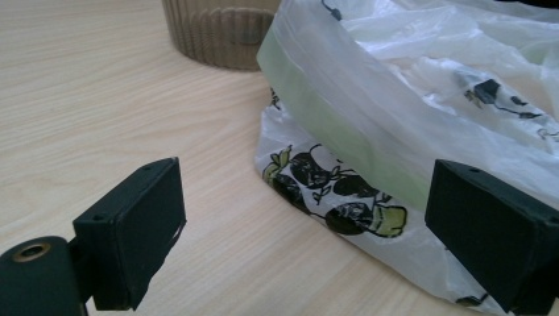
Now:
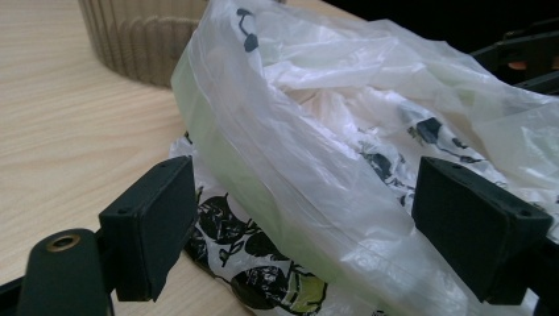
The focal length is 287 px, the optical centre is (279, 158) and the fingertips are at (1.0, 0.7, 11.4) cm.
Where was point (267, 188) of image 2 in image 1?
[361, 131]
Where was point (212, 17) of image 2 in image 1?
[297, 1]
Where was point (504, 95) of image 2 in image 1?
out of view
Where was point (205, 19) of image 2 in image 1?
[287, 3]
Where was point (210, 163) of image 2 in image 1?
[303, 122]
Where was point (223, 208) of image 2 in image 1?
[309, 161]
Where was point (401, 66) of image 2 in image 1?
[457, 34]
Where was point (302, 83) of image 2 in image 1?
[367, 54]
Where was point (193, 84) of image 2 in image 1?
[283, 59]
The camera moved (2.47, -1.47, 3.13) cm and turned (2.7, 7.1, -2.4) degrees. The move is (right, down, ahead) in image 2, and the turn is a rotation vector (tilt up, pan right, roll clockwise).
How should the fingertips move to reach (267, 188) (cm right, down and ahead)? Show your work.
Match in image 1: (361, 131)
Lens distortion: small
Corrected for the turn = (361, 131) rotated by (-2.7, -7.1, 2.4) degrees = (324, 148)
Shift in x = 324 - 267 = 57 px
Pixels from centre = 324 - 279 = 45 px
Depth = (focal length · move right - pixels from centre · move ahead) / shift = (287 · 2.47 - 45 · 3.13) / 57 = (708.89 - 140.85) / 57 = 568.04 / 57 = 10.0 cm
Right of the camera = (x - centre x) · depth / focal length = (267 - 279) · 10.0 / 287 = -0.4 cm
Down from the camera = (y - centre y) · depth / focal length = (188 - 158) · 10.0 / 287 = 1.0 cm
Offset = (right, down, depth) - fingertips = (-0.4, 1.0, 10.0) - (1.0, 0.7, 11.4) = (-1.4, 0.3, -1.4) cm
Between the fingers? yes
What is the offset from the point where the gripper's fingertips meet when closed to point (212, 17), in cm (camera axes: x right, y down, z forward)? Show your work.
Match in image 1: (297, 1)
Lens distortion: small
Corrected for the turn = (297, 1) rotated by (-2.7, -7.1, 2.4) degrees = (268, 18)
Shift in x = 268 - 212 = 56 px
Pixels from centre = 268 - 279 = -11 px
Depth = (focal length · move right - pixels from centre · move ahead) / shift = (287 · 2.47 - (-11) · 3.13) / 56 = (708.89 - (-34.43)) / 56 = 743.32 / 56 = 13.3 cm
Right of the camera = (x - centre x) · depth / focal length = (212 - 279) · 13.3 / 287 = -3.1 cm
Down from the camera = (y - centre y) · depth / focal length = (17 - 158) · 13.3 / 287 = -6.5 cm
Offset = (right, down, depth) - fingertips = (-3.1, -6.5, 13.3) - (1.0, 0.7, 11.4) = (-4.1, -7.2, 1.9) cm
Between the fingers? no
